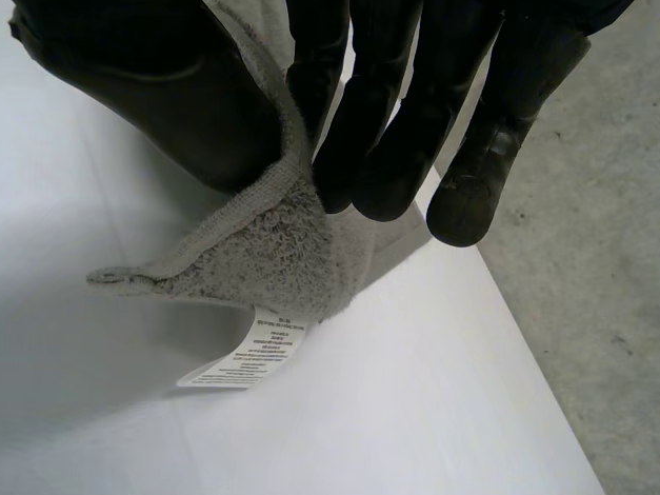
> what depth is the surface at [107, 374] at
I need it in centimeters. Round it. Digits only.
16
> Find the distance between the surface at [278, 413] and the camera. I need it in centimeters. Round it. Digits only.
21
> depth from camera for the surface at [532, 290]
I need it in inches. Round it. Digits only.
23
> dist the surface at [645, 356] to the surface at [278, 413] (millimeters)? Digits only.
535
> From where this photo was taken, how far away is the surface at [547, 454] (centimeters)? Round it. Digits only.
46
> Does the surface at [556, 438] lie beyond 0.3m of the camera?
Yes.
